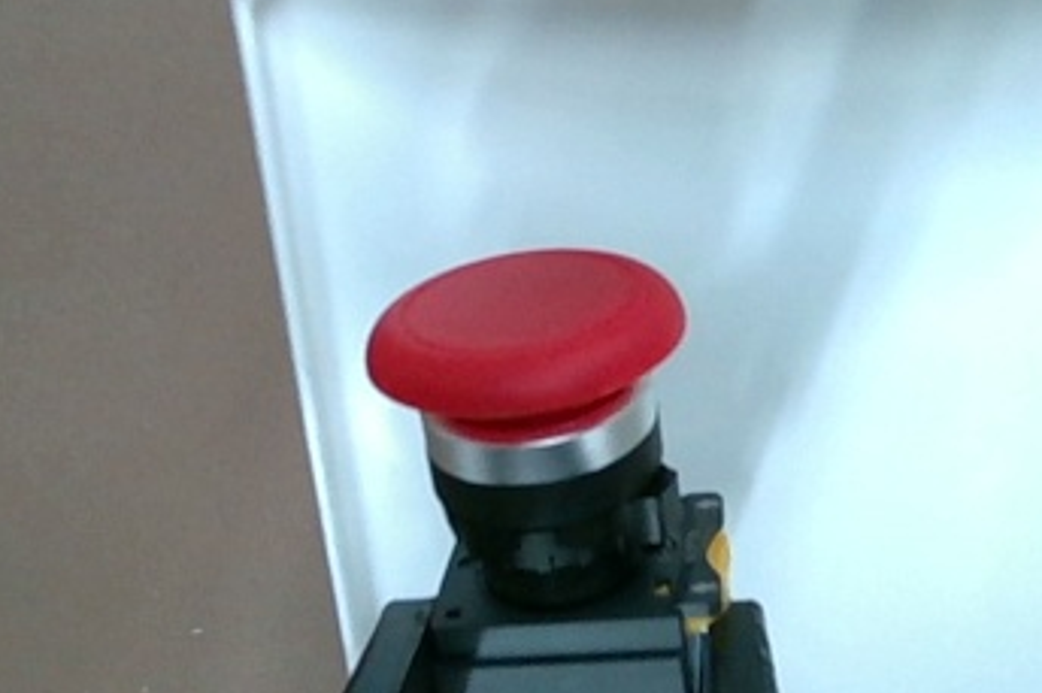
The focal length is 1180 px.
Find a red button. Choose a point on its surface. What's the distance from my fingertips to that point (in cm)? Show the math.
Where the fingertips would meet: at (572, 661), depth ≈ 16.4 cm
Red button: at (516, 349), depth ≈ 13.3 cm
Forward = object depth - fingertip depth = 13.3 - 16.4 = -3.1 cm
Right of the fingertips ≈ -0.4 cm
Down from the fingertips ≈ -4.7 cm
Distance = sqrt(forward^2 + right^2 + down^2) = sqrt((-3.1)^2 + (-0.4)^2 + (-4.7)^2) = 5.6 cm
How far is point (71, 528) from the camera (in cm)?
33.2
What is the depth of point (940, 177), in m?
0.168
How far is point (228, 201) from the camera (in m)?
0.316
